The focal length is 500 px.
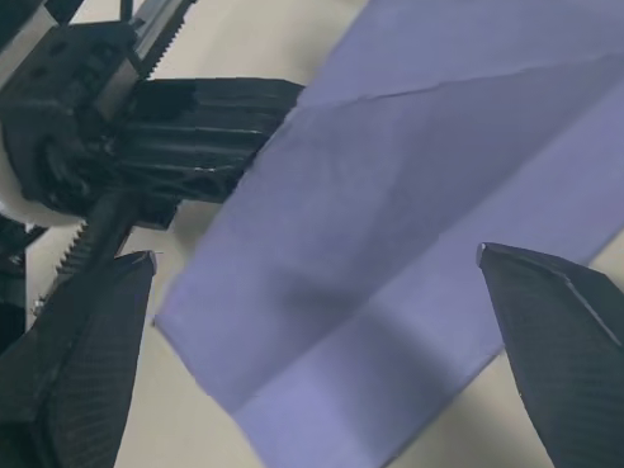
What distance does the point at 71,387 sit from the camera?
0.205 feet

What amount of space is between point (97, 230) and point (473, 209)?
0.101m

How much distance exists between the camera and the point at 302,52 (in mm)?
230

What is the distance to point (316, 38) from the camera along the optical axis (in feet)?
0.743

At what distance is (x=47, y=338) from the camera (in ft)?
0.211

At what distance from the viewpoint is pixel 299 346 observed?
14.8 centimetres

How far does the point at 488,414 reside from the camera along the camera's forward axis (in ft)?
0.383

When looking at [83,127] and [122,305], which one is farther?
[83,127]

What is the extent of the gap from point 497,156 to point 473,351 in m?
0.050

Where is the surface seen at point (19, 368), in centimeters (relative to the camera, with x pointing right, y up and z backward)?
(-3.7, -1.7, -6.0)

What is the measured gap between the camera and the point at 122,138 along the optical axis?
128 mm

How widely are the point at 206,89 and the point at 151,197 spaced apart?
34 millimetres

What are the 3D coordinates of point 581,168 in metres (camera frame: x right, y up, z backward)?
(0.065, 0.016, -0.124)

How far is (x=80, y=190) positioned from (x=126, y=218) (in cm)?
1.5

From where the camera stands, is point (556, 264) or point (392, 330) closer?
point (556, 264)

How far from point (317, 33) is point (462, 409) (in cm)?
17.6

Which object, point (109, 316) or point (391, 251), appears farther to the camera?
point (391, 251)

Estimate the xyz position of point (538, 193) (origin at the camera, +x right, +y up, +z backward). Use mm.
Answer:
(56, 10, -127)

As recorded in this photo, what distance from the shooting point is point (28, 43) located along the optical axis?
0.127 metres

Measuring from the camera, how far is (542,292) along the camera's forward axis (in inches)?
3.20

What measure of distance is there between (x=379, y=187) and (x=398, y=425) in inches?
2.39
